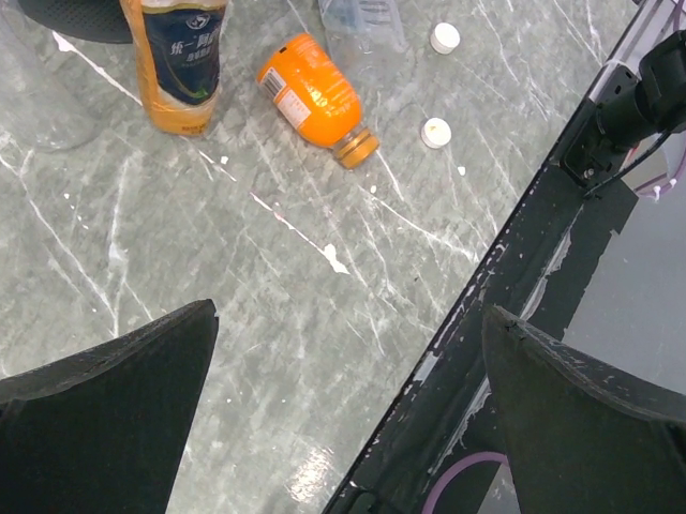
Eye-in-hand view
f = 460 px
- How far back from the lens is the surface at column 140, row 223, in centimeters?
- 39 cm
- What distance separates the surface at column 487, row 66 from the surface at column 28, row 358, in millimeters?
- 535 mm
